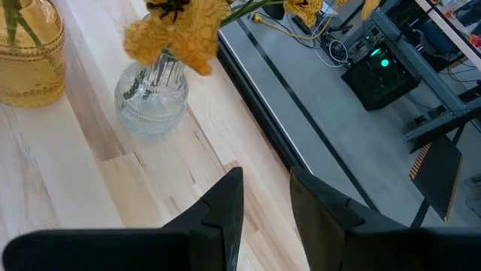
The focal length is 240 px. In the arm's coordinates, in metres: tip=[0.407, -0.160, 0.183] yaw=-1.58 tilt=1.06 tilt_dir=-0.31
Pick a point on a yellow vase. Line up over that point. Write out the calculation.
Yellow vase: at (32, 35)
Going straight down, the gripper lands at: (168, 251)
Offset right in the picture ~ -0.150 m
Offset up in the picture ~ 0.122 m
Picture right, in the arm's axes = (cos(yaw), sin(yaw)) = (cos(-1.58), sin(-1.58)) = (-0.009, -1.000)
Picture up, in the arm's axes = (-sin(yaw), cos(yaw)) = (1.000, -0.009)
Move = offset right * picture right + offset up * picture up = -0.150 * (-0.009, -1.000) + 0.122 * (1.000, -0.009) = (0.123, 0.149) m
New position = tip + move = (0.407, -0.160) + (0.123, 0.149) = (0.530, -0.011) m
Length of the move = sqrt(0.123**2 + 0.149**2) = 0.193 m
Lined up already (within 0.02 m)? 0.193 >= 0.02, so no
